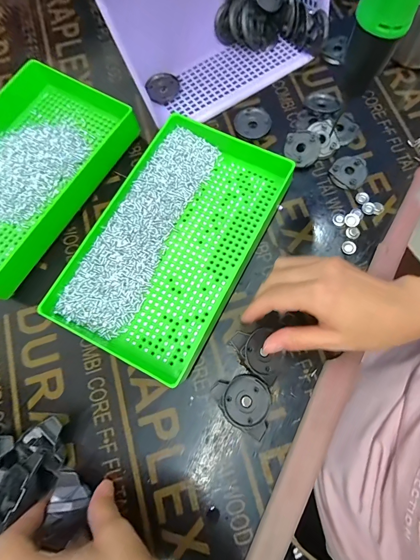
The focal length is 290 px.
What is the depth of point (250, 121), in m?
0.344
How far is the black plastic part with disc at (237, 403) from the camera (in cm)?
26.3
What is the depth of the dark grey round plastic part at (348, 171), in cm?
33.1
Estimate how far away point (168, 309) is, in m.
0.281
